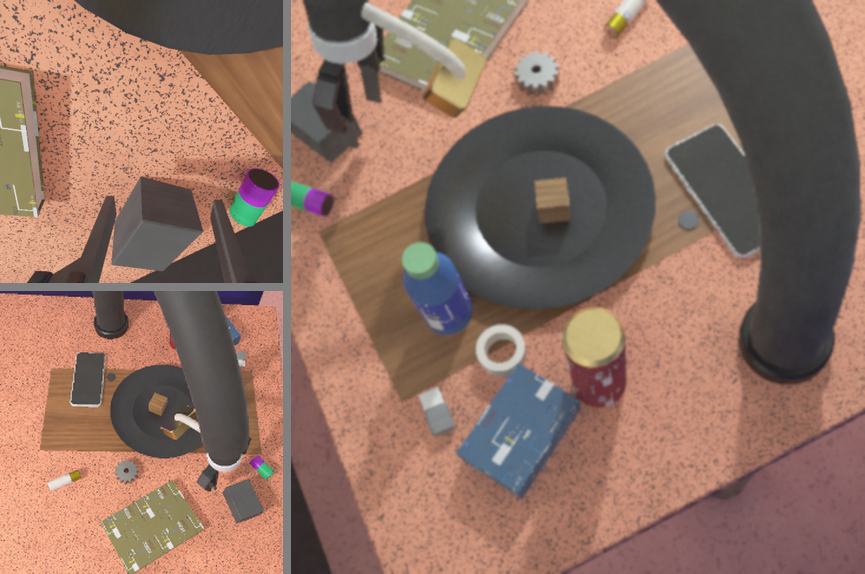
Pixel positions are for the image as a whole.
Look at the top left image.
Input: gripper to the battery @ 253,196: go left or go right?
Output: Hmm, right.
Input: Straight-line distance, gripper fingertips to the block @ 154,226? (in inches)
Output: That's about 1.1 in.
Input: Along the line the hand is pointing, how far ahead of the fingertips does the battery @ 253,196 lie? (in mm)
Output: About 38 mm.
